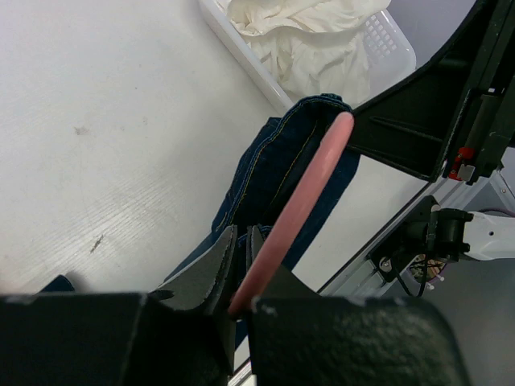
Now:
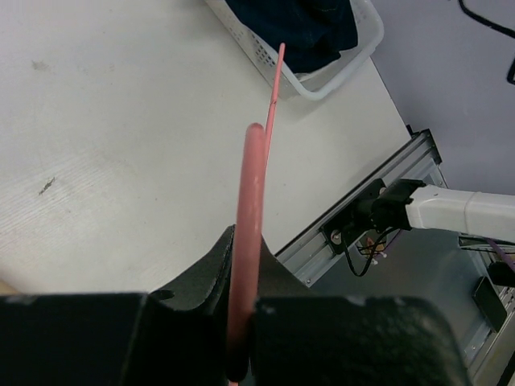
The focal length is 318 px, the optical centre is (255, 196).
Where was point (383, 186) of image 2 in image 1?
[435, 203]
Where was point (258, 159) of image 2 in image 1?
moved
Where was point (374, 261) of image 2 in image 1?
[430, 286]
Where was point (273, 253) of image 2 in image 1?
[318, 287]
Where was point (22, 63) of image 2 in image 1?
[67, 131]
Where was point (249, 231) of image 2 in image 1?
moved
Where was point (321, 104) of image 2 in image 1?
hidden
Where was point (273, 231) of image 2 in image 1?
[317, 264]
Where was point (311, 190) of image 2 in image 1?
[354, 217]
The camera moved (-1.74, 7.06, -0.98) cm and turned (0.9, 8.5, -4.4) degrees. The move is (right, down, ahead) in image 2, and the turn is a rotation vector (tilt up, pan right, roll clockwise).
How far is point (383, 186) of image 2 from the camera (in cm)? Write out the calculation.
In image 1: (435, 203)
Lens distortion: small
With the camera's turn undone = (435, 203) rotated by (-0.9, -8.5, 4.4) degrees = (376, 218)
Parallax in y = 218 - 186 = 32 px
Pixels from centre = 218 - 196 = 22 px
Depth = (focal length · move down - pixels from centre · move ahead) / parallax = (318 · 7.06 - 22 · (-0.98)) / 32 = (2245.08 - (-21.56)) / 32 = 2266.64 / 32 = 70.8 cm
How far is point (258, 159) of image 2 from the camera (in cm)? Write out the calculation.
In image 1: it moved, so can't triangulate
Depth ≈ 8.0 cm
